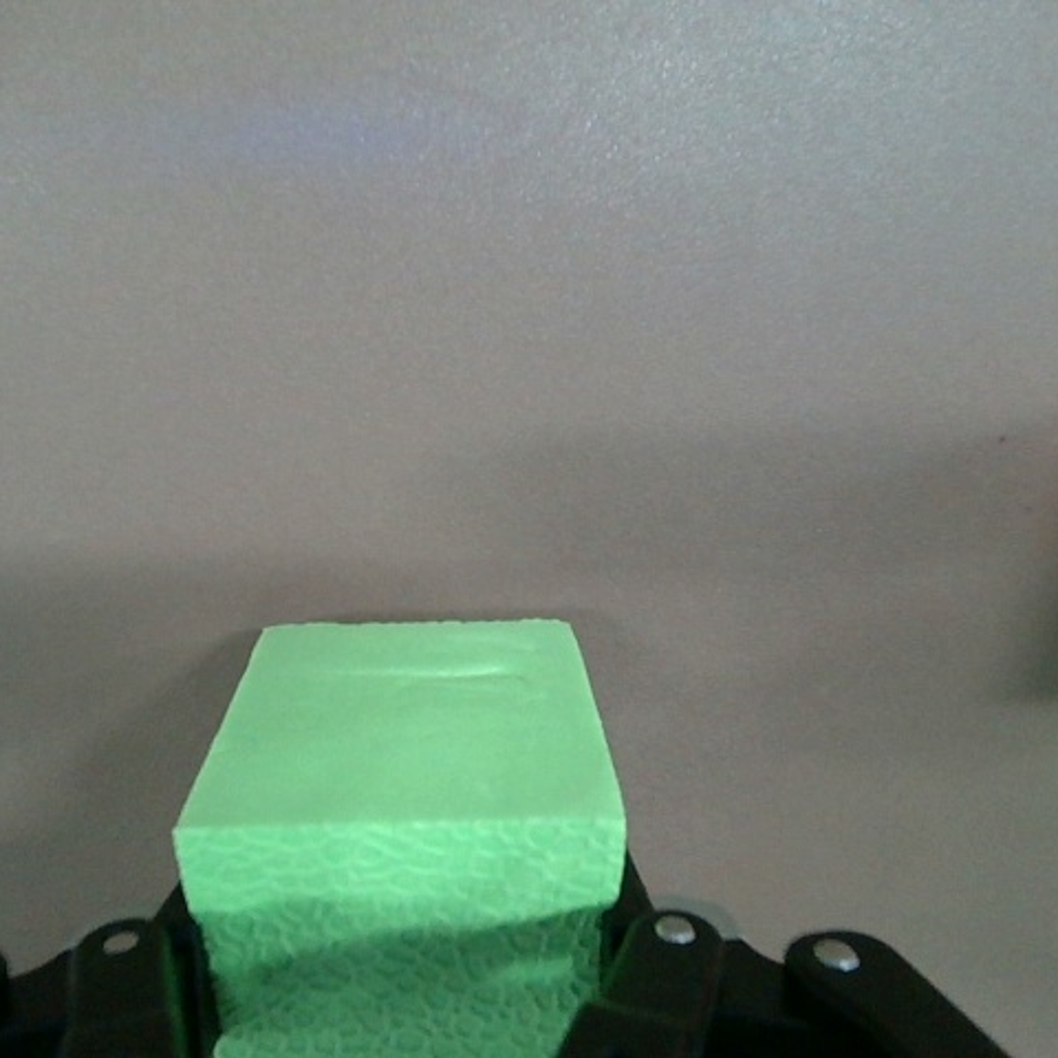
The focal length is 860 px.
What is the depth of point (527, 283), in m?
0.17
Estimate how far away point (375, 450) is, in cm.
17.6
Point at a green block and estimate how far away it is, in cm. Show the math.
Location: (400, 832)
Edge pixels: (175, 839), (624, 839)
Size in pixels = 624 - 175 = 449 px
Actual size ≈ 5.9 cm
Distance from the camera = focal length · actual size / size in pixels = 860 · 5.9 / 449 = 11.3 cm
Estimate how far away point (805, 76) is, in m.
0.17
